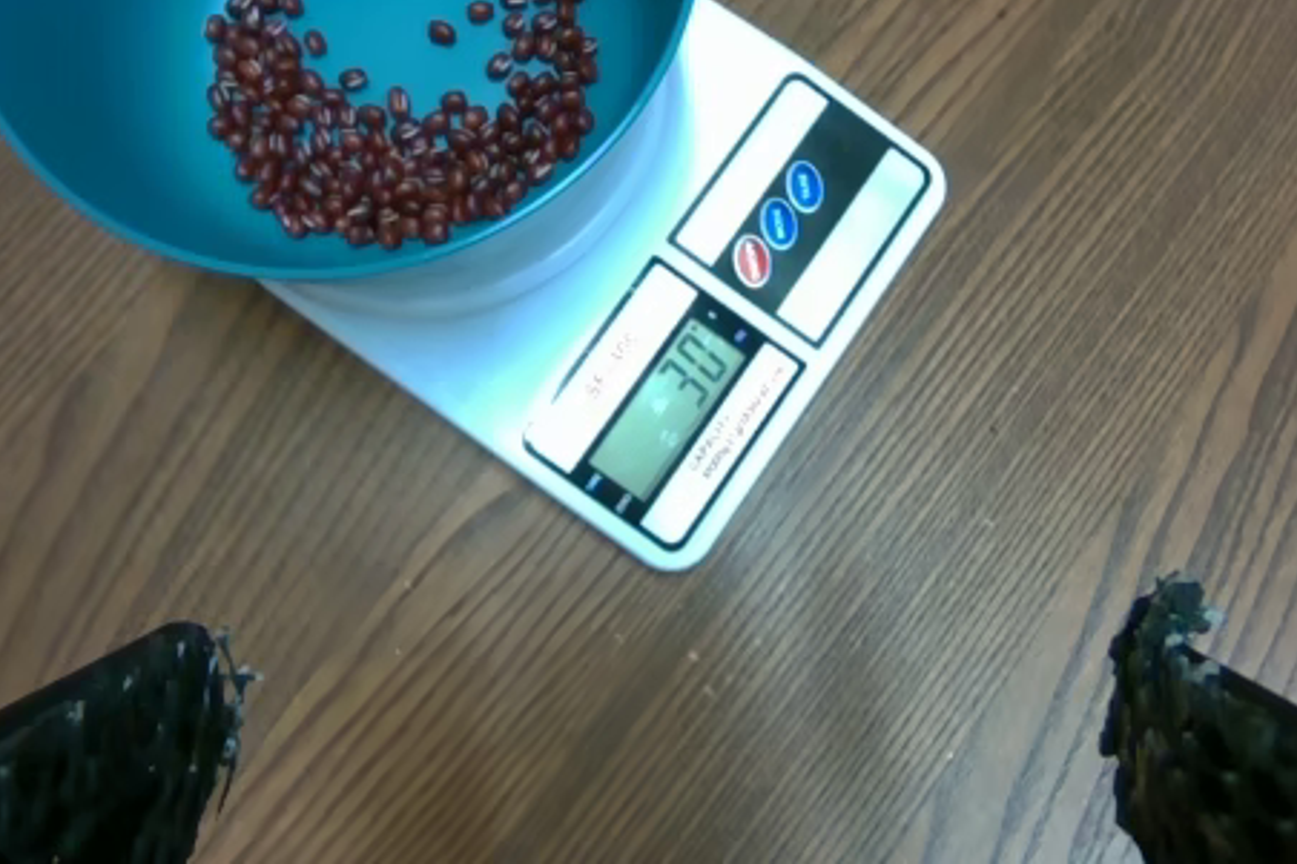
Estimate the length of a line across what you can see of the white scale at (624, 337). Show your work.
Real span ≈ 15.0 cm
Edge pixels: (474, 436), (765, 37)
Span in the image = √((765 - 474)² + (436 - 37)²) = 494 px
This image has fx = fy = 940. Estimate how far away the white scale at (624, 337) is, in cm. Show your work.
Depth = focal length × real span / span in the image = 940 × 15.0 / 494 = 28.5 cm
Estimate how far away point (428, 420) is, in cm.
28.7
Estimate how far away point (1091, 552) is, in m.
0.283
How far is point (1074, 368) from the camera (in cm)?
29.4
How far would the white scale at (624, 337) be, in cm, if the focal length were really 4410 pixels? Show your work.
Depth = focal length × real span / span in the image = 4410 × 15.0 / 494 = 133.9 cm
